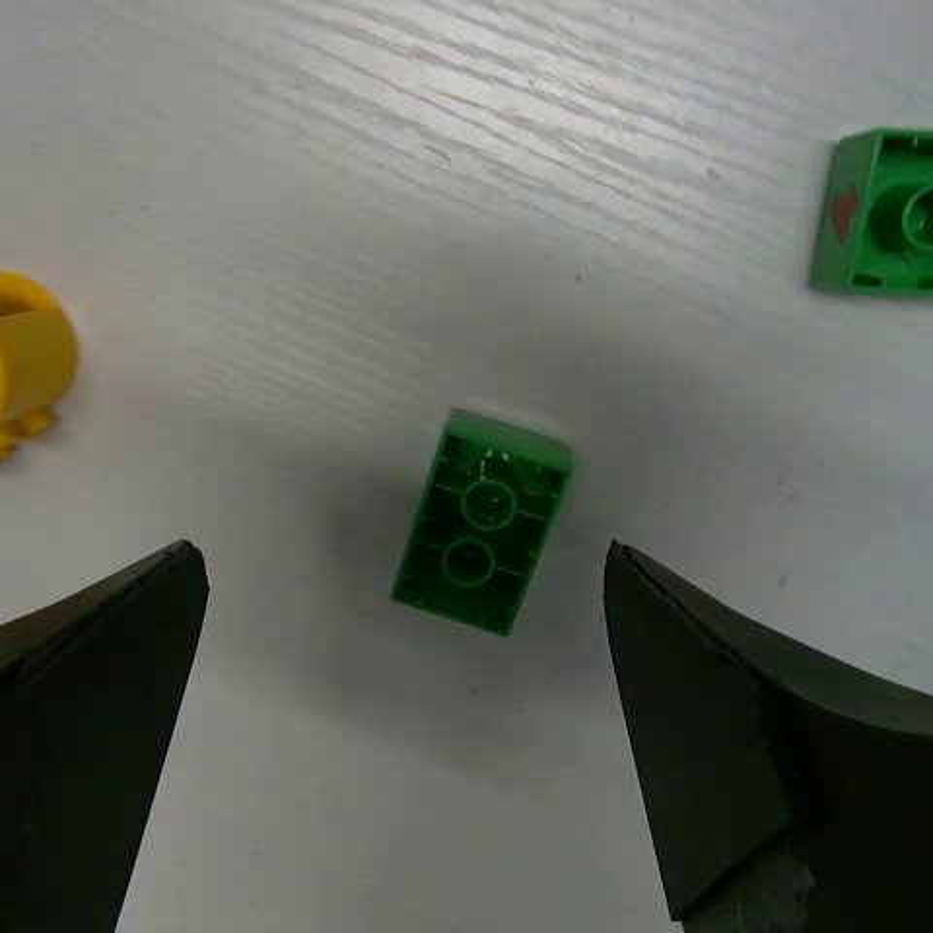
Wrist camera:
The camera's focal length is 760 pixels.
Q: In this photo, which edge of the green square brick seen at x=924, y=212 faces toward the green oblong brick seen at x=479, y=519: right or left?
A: left
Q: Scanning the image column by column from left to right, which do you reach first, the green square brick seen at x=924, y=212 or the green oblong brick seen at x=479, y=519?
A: the green oblong brick
